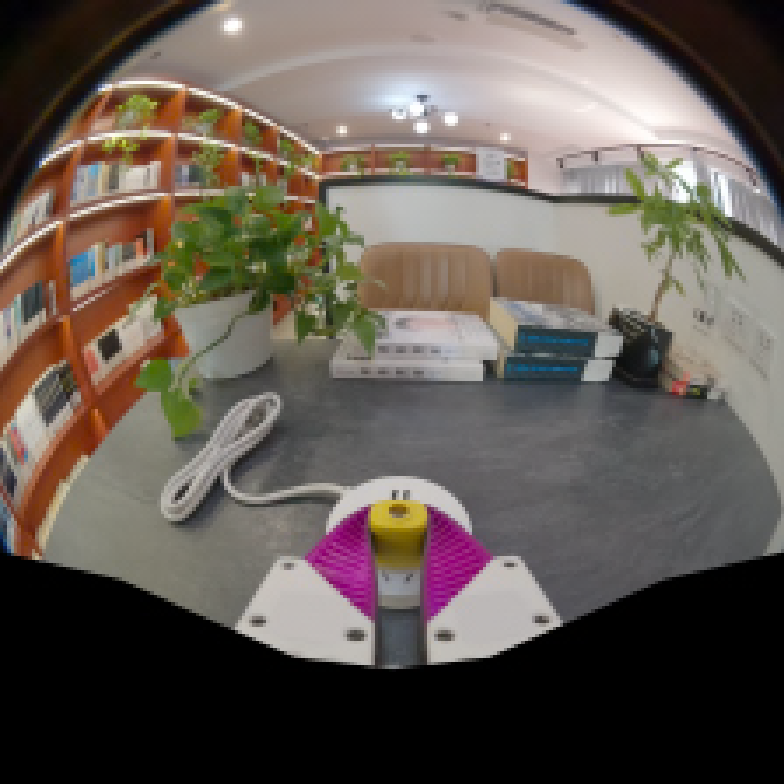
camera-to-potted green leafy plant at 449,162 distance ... 357.0 cm
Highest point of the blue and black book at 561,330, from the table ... 8.7 cm
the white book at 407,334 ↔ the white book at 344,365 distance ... 10.2 cm
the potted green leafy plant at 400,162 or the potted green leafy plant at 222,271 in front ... the potted green leafy plant at 222,271
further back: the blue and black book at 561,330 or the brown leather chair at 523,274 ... the brown leather chair
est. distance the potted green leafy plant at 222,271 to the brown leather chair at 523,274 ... 92.5 cm
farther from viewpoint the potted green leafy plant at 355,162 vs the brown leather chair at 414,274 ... the potted green leafy plant
